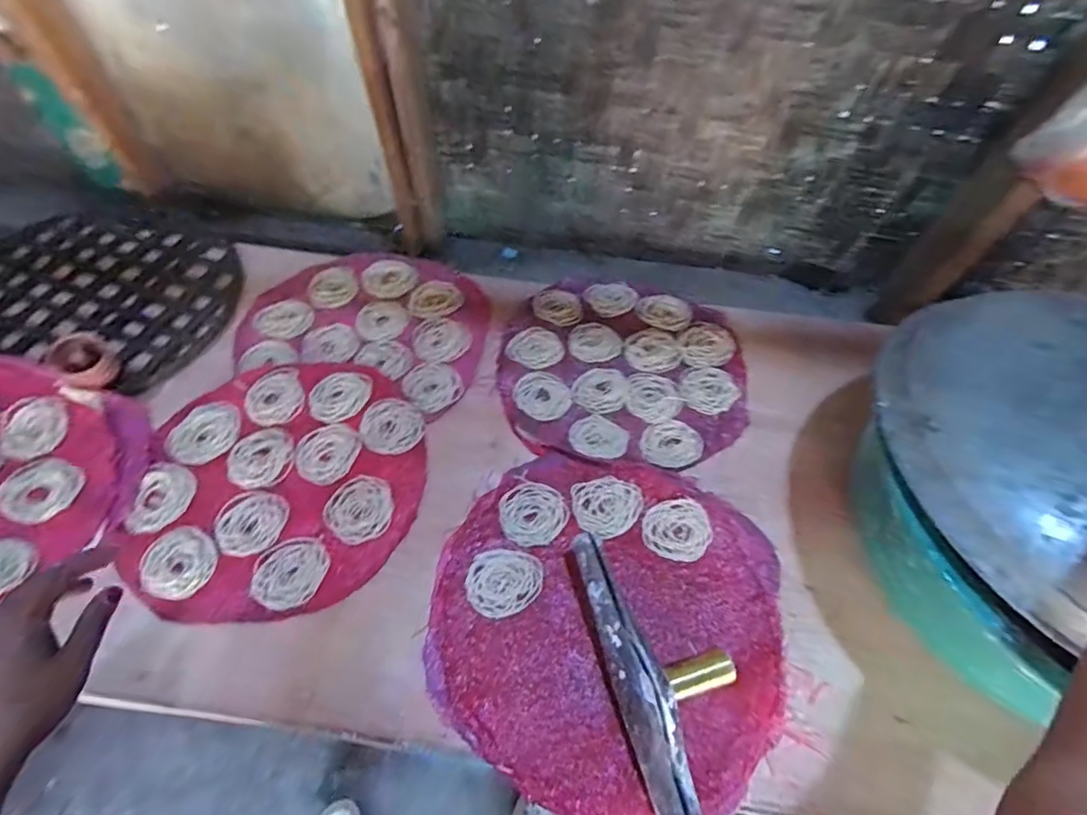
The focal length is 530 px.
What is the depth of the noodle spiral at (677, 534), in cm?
63.8
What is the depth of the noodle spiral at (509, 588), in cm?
60.0
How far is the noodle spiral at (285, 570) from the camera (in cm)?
60.8
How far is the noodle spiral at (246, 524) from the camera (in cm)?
63.5
